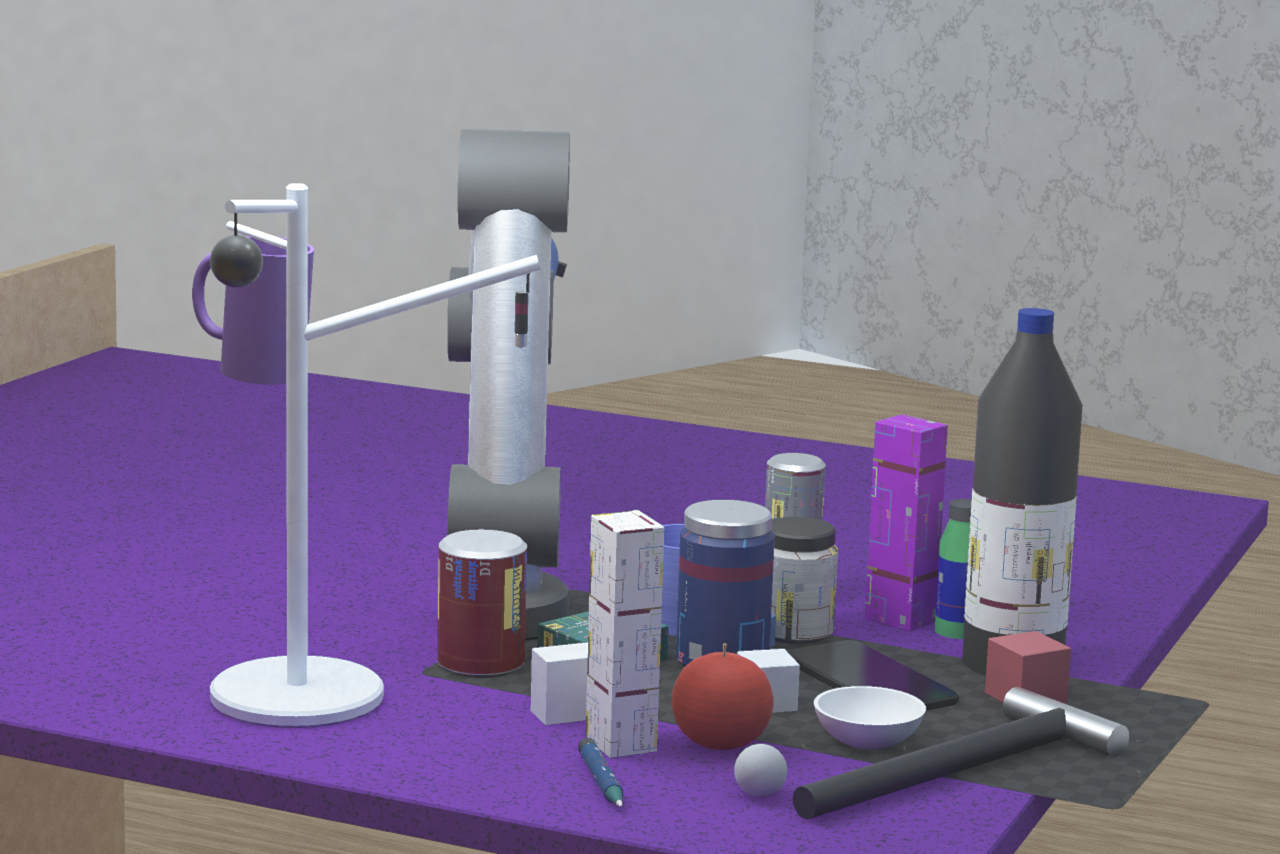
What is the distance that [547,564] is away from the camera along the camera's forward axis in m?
2.48

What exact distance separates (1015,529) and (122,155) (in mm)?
3777

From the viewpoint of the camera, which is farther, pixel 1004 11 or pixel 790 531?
pixel 1004 11

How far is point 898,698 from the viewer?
7.480 feet

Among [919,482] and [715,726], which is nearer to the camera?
[715,726]

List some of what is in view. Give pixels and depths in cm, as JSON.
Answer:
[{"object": "marker", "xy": [601, 771], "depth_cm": 213.9}, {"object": "bottle", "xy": [1023, 494], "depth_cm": 236.8}]

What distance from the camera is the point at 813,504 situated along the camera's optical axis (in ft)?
8.40

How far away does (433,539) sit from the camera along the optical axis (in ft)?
9.05

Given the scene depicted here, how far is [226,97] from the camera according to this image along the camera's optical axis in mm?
5973

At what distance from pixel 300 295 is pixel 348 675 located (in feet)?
1.07

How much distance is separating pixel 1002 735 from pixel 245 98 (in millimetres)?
4063

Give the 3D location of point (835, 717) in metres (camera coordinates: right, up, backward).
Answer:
(0.153, -0.228, -2.219)

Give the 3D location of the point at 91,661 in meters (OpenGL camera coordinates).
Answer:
(-0.462, -0.197, -2.385)

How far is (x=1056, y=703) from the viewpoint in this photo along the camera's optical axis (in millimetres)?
2277

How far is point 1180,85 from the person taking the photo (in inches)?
246.72

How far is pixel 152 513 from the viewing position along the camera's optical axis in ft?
9.24

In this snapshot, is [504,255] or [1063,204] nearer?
[504,255]

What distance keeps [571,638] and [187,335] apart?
12.373 ft
